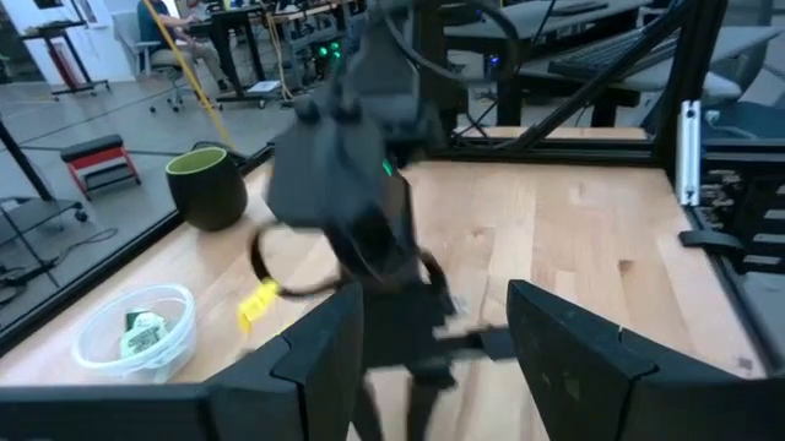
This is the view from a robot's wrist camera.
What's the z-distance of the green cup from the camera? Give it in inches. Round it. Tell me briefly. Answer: Approximately 22 inches.
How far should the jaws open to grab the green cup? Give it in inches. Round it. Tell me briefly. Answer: 4 inches, roughly.
